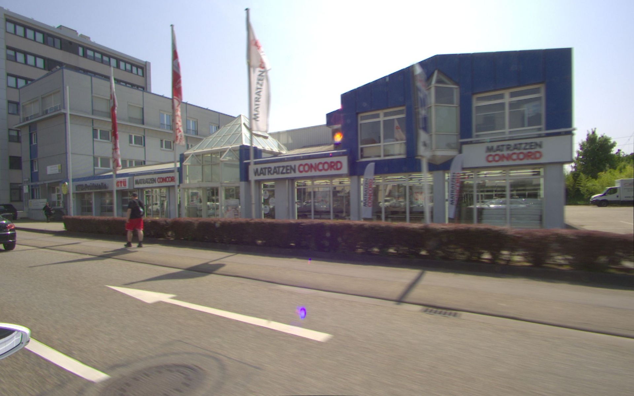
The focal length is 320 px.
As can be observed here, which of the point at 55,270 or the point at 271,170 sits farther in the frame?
the point at 271,170

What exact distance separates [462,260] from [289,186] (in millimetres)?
12327

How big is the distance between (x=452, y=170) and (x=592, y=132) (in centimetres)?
4879

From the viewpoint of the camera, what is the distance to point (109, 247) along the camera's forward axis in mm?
10906

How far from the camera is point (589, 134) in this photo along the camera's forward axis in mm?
47781

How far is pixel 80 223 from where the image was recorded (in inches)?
597

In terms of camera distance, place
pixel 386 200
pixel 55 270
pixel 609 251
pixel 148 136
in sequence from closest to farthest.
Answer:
pixel 609 251 < pixel 55 270 < pixel 386 200 < pixel 148 136

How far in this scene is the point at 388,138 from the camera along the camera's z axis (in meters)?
18.9

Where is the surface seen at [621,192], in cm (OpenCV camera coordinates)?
(3291, -123, 3508)

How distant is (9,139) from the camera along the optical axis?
40.1m

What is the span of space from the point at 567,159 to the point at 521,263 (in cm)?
749

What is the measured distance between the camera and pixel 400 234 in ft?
24.4

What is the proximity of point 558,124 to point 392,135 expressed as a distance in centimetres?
836

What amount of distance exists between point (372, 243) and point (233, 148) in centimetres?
1377

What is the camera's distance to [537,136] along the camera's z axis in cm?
1252

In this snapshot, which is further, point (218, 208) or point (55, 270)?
point (218, 208)

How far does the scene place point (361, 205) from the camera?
53.1ft

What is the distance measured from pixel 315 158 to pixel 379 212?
16.5ft

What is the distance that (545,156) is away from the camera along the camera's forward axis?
39.2 feet

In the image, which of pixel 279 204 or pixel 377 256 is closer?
pixel 377 256

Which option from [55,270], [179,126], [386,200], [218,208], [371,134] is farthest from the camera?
[218,208]

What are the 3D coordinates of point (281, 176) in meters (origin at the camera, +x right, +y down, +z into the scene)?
(-1.99, -1.45, 17.83)

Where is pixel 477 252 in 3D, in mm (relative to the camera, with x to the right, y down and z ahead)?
(3419, 992, 6932)
